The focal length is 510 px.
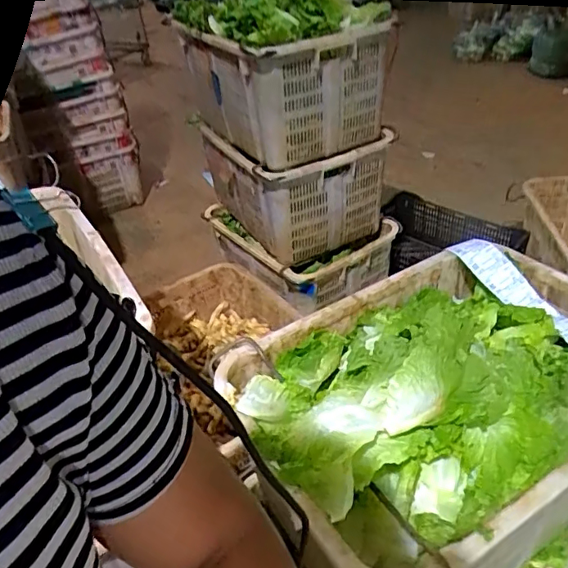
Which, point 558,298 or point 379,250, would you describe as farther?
point 379,250

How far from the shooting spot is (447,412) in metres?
0.689

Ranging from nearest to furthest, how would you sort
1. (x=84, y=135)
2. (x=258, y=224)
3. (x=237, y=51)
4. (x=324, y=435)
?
(x=324, y=435), (x=237, y=51), (x=258, y=224), (x=84, y=135)

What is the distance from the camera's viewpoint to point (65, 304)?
22.4 cm

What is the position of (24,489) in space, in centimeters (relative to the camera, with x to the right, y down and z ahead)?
(-10.2, 8.0, 20.2)

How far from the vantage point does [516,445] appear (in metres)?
0.731

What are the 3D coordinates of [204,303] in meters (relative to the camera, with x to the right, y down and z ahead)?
(-0.270, 0.065, 1.742)

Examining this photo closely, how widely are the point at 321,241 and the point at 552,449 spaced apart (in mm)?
1020

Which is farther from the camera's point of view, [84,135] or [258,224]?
[84,135]

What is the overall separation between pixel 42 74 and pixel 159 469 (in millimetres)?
2466

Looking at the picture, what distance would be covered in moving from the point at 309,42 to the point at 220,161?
21.45 inches

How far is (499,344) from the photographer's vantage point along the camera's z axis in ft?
2.817

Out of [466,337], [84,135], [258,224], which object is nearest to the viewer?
[466,337]

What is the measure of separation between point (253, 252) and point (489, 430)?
3.807ft

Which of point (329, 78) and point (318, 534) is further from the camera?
point (329, 78)

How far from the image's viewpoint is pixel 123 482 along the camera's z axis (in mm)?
273

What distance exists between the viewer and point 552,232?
181.0 centimetres

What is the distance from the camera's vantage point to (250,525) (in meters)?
0.334

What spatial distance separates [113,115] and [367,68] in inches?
56.88

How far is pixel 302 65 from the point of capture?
124.4cm

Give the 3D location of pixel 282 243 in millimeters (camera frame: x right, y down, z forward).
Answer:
(-4, -129, 1634)

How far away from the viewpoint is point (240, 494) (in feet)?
1.132

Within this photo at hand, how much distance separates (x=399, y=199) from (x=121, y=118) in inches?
52.76
